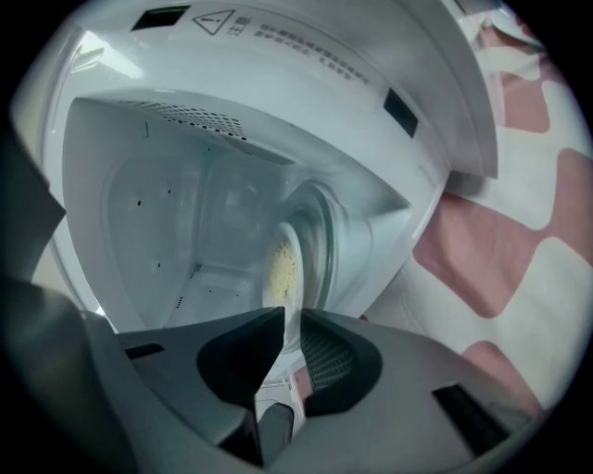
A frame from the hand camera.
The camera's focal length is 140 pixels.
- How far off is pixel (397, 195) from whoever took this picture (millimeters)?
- Depth: 60 millimeters.
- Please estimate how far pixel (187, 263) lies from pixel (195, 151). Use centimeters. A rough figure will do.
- ~23 centimeters
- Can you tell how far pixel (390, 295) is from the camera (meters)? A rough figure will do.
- About 0.10 meters from the camera.
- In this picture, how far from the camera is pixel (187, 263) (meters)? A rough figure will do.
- 0.26 meters from the camera.
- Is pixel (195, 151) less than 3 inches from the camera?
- no
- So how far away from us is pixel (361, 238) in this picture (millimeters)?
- Estimated at 94 millimeters.
